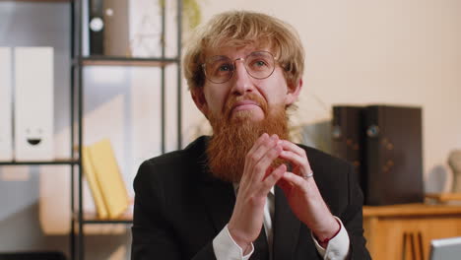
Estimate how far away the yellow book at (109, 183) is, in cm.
214.5
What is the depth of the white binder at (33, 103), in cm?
200.8
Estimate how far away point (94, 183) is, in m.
2.076
